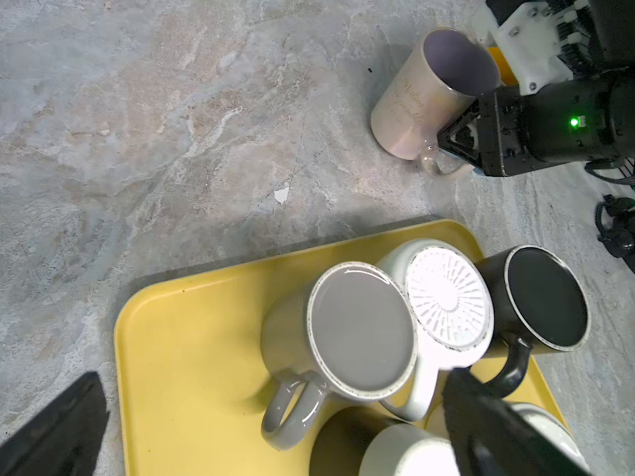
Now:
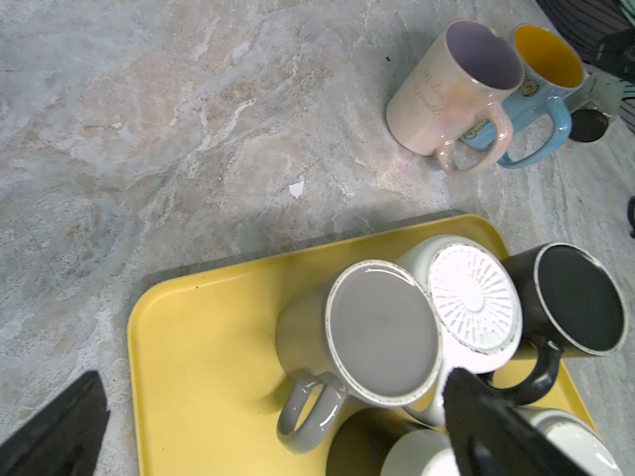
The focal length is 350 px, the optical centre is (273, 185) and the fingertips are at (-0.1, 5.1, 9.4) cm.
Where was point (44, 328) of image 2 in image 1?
[30, 332]
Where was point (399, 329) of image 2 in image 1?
[376, 327]
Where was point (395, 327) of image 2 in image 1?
[373, 325]
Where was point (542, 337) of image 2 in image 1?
[513, 335]
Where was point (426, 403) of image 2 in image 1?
[403, 398]
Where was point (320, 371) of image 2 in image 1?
[303, 370]
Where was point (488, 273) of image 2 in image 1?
[461, 274]
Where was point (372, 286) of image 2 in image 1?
[351, 286]
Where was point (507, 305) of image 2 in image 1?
[480, 305]
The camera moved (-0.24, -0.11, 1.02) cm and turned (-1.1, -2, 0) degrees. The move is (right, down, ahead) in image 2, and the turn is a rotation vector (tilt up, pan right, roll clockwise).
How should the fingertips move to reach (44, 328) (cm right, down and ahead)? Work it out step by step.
In image 1: (30, 332)
Lens distortion: small
Corrected for the turn = (30, 332) rotated by (1.1, 2, 0) degrees = (49, 321)
Parallax in y = 321 - 328 = -7 px, too small to triangulate
Estimated depth ≈ 26.6 cm
Right of the camera ≈ -17.4 cm
Down from the camera ≈ 10.1 cm
From the fingertips = (right, down, depth) - fingertips = (-17.4, 10.1, 26.6) - (-0.1, 5.1, 9.4) = (-17.3, 5.0, 17.2) cm
Between the fingers? no
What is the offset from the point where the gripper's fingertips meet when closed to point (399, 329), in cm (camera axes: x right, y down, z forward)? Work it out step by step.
In image 1: (376, 327)
Lens distortion: small
Corrected for the turn = (376, 327) rotated by (1.1, 2, 0) degrees = (389, 321)
Parallax in x = 389 - 399 = -10 px
Pixels from centre = 389 - 273 = 116 px
Depth = (focal length × move right - pixels from centre × move ahead) / parallax = (350 × (-0.24) - 116 × 1.02) / (-10) = (-84 - 118.32) / (-10) = -202.32 / (-10) = 20.2 cm
Right of the camera ≈ 7.3 cm
Down from the camera ≈ 7.8 cm
From the fingertips = (right, down, depth) - fingertips = (7.3, 7.8, 20.2) - (-0.1, 5.1, 9.4) = (7.4, 2.7, 10.8) cm
Between the fingers? no
